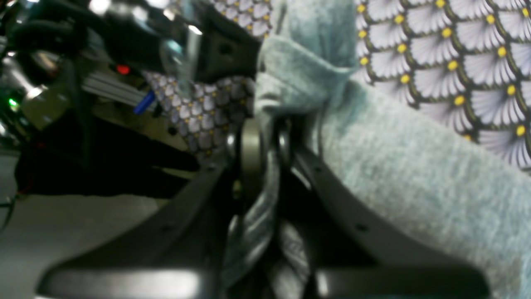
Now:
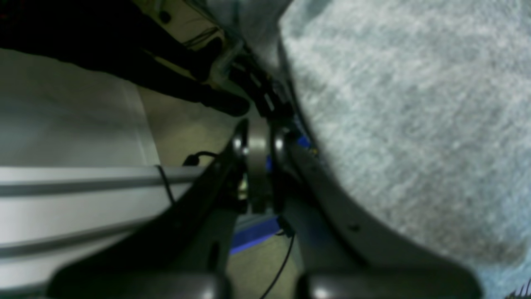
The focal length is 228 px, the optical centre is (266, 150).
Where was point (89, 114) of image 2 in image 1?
[109, 233]
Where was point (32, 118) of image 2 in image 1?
[57, 250]
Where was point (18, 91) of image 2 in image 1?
[46, 226]
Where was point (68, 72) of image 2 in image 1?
[90, 197]
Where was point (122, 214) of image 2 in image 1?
out of view
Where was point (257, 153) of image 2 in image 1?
moved
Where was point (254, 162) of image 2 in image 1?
moved
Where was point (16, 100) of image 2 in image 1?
[44, 235]
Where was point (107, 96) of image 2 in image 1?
[125, 211]
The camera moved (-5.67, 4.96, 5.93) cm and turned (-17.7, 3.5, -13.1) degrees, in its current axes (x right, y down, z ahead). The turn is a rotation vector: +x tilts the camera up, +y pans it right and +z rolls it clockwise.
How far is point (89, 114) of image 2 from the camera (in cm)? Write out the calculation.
Same point in image 1: (109, 233)
Lens distortion: small
Corrected for the turn = (109, 233) rotated by (17.7, -3.5, 13.1) degrees = (87, 123)
Disparity in y = 123 − 114 = 9 px, too small to triangulate
Depth ≈ 133.7 cm
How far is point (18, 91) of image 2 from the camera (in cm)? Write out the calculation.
Same point in image 1: (46, 226)
Lens distortion: too large to triangulate
Depth ≈ 117.3 cm
